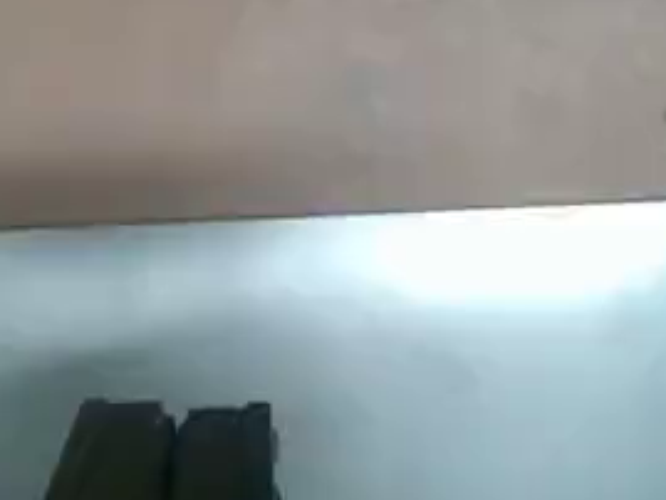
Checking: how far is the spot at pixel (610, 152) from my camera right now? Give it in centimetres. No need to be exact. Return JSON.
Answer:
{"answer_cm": 29}
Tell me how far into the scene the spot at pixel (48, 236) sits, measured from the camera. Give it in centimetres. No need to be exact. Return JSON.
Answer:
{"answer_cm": 27}
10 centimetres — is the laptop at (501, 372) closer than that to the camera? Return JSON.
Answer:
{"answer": false}
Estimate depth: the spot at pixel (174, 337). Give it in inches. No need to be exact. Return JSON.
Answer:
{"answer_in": 11}
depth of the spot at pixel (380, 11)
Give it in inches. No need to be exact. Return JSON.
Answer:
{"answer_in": 11}
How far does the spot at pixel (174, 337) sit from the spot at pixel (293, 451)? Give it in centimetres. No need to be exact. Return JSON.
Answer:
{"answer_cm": 5}
